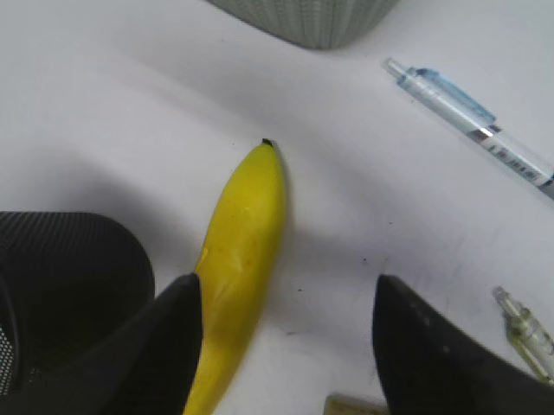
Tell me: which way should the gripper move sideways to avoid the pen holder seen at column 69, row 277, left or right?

Right.

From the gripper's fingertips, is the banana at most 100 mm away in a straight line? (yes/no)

Yes.

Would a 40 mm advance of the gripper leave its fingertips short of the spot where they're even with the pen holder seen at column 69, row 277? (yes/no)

No.

